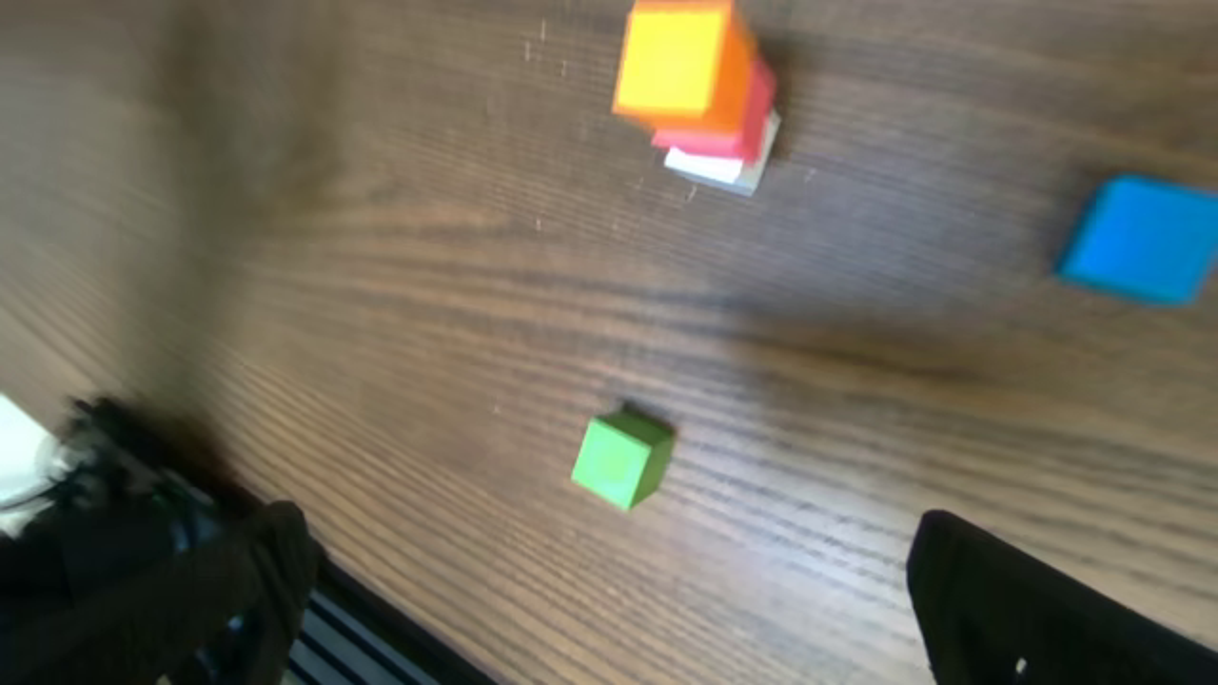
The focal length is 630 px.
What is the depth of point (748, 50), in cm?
17.0
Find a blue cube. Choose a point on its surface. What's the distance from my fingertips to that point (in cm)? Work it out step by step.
Where the fingertips would meet: pixel (608, 540), depth ≈ 9.9 cm
Blue cube: pixel (1139, 240), depth ≈ 15.3 cm
Forward = object depth - fingertip depth = 15.3 - 9.9 = 5.4 cm
Right of the fingertips ≈ 13.2 cm
Down from the fingertips ≈ -5.7 cm
Distance = √(forward² + right² + down²) = √(5.4² + 13.2² + (-5.7)²) = 15.4 cm
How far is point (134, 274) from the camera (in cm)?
41.7
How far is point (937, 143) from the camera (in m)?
0.195
